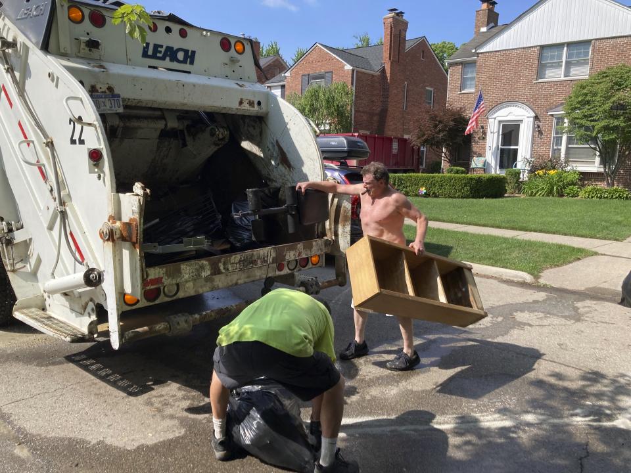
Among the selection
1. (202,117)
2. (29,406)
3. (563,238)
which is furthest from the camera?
(563,238)

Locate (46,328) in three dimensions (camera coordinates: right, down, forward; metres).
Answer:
(-1.86, 0.64, 3.74)

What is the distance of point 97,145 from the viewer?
3.33m

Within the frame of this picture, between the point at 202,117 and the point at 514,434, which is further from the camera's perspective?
the point at 202,117

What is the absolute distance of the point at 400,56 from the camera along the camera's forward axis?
28250 millimetres

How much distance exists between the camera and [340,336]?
502cm

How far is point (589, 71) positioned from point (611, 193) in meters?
4.94

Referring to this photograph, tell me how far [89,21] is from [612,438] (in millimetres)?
4567

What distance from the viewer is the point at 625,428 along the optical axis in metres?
3.39

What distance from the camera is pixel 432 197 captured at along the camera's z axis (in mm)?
16750

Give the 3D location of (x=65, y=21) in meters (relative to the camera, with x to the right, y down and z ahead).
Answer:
(-1.79, -1.54, 3.88)

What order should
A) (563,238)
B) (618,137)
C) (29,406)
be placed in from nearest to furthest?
(29,406)
(563,238)
(618,137)

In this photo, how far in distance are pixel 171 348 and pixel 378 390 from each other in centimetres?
187

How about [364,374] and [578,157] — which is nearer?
[364,374]

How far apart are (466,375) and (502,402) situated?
1.50 feet

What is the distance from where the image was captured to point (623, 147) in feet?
53.9

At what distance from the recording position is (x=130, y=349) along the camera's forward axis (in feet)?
15.2

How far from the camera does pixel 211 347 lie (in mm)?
4691

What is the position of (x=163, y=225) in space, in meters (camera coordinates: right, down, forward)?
(-1.42, -0.10, 5.05)

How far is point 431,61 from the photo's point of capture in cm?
3075

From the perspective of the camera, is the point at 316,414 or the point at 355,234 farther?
the point at 355,234

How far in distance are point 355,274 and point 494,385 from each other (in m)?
1.41

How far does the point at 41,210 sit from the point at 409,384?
9.68ft
